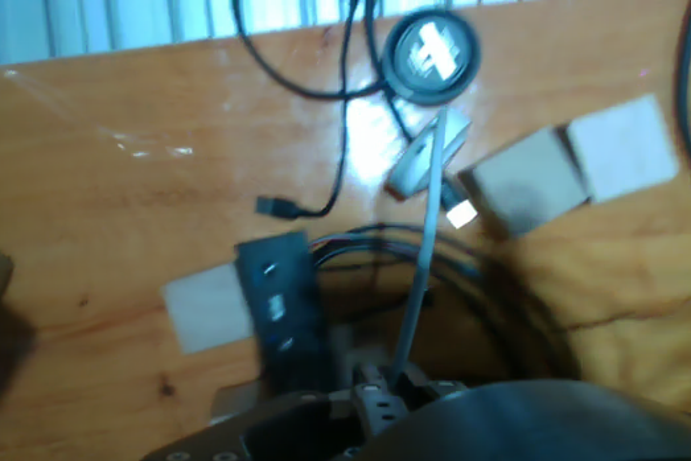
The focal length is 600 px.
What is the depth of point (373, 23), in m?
0.393
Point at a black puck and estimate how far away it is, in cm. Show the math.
Position in the image: (432, 53)
Endpoints: (389, 36), (474, 78)
Size in the image = √((474 - 389)² + (78 - 36)²) = 95 px
Physical size ≈ 5.9 cm
Distance from the camera = focal length · physical size / size in the image = 600 · 5.9 / 95 = 37.3 cm
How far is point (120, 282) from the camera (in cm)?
43.0
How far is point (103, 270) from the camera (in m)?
0.431
